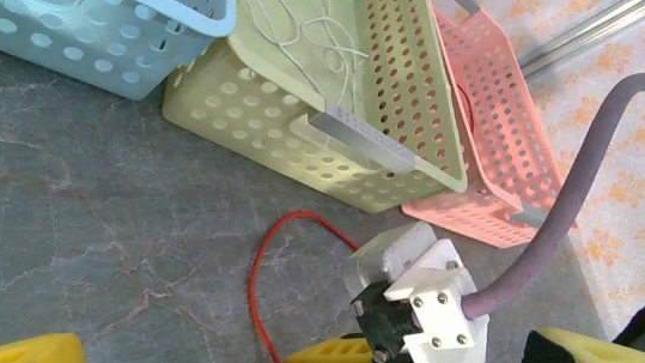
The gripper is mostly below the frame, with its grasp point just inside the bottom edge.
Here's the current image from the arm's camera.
Relative to the gripper's fingertips, the purple hose at (571,204) is positioned 8.2 cm to the right, 0.3 cm up and 5.8 cm forward.
The lateral offset of the green basket at (278,132) from the gripper fingertips is 1.5 cm to the left.
Only counting the approach direction, the green basket at (278,132) is forward of the fingertip plane by 19.5 cm.
